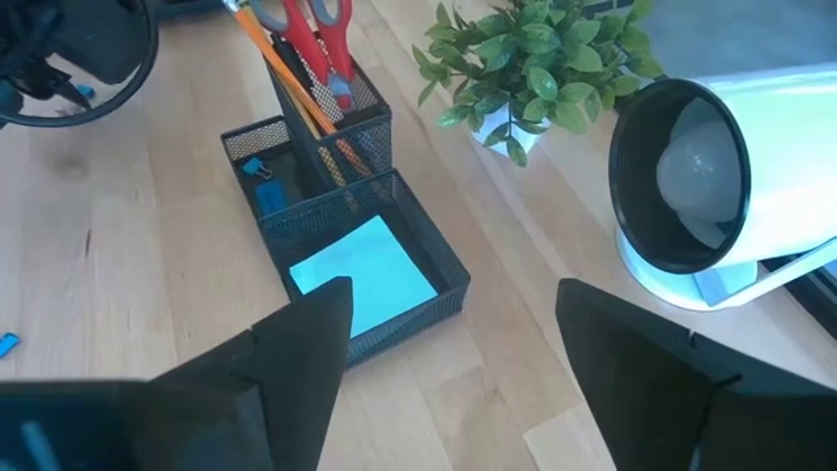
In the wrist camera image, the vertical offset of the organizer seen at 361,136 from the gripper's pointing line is two centimetres up.
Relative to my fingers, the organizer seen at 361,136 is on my left.
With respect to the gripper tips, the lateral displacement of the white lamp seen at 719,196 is sixteen centimetres right.
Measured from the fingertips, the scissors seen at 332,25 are twenty-two centimetres away.
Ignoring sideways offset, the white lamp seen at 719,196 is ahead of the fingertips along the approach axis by thirteen centimetres.
